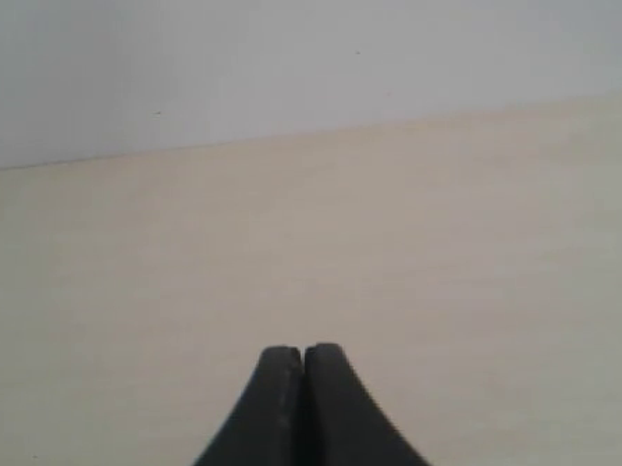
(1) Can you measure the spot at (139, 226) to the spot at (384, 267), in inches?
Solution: 8.6 inches.
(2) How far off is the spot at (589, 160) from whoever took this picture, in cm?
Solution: 59.4 centimetres.
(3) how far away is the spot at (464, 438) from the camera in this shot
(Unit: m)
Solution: 0.352 metres.
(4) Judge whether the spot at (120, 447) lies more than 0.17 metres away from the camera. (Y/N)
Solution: Y.
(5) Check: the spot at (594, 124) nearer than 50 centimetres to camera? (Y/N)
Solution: N.
